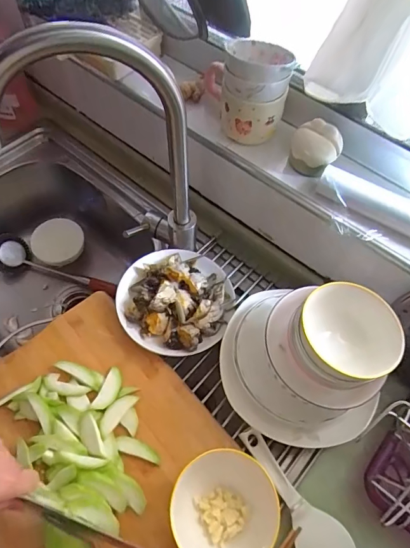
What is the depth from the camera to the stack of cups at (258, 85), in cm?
54.0
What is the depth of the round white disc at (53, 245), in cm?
86.5
